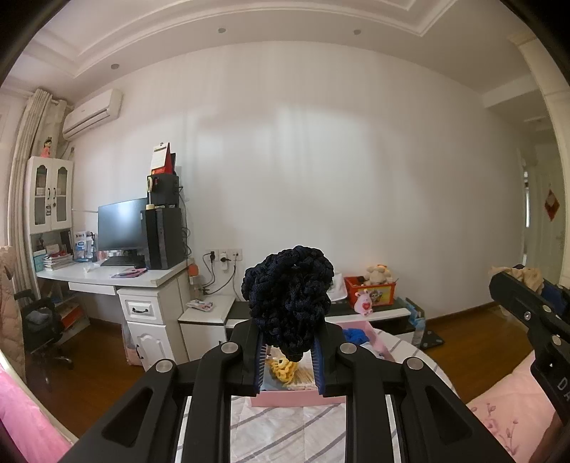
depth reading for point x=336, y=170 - 1.79 m.
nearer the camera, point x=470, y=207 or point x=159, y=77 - Point x=159, y=77.
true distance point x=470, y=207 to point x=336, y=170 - 1.63 m.
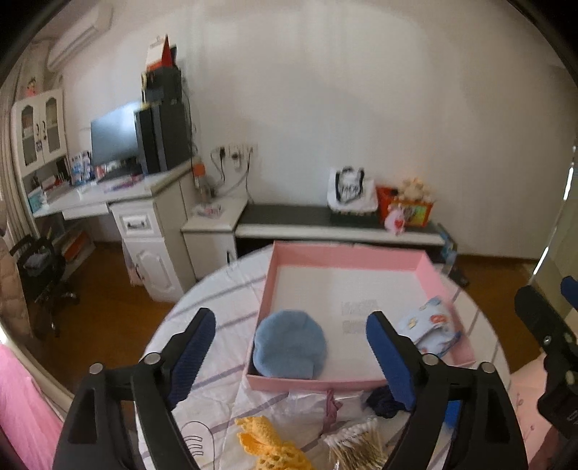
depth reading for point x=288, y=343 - 0.27 m.
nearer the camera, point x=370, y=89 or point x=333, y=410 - Point x=333, y=410.
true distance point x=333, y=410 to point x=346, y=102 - 1.48 m.
